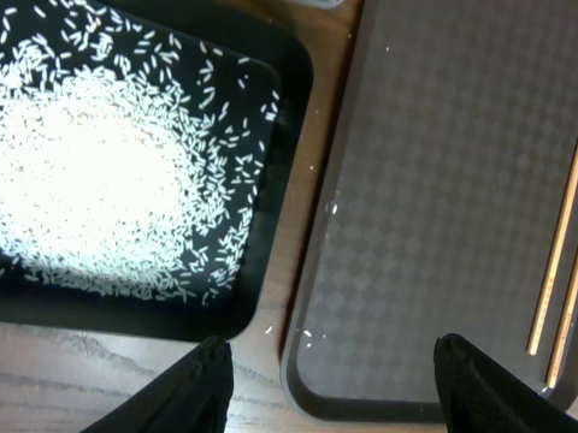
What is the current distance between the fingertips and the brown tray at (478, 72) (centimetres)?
approx. 28.6 cm
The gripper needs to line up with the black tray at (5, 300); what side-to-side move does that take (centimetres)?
left 17.4 cm
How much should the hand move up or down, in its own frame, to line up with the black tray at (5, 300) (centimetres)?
down 6.0 cm
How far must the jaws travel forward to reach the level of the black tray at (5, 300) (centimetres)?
approx. 9.6 cm
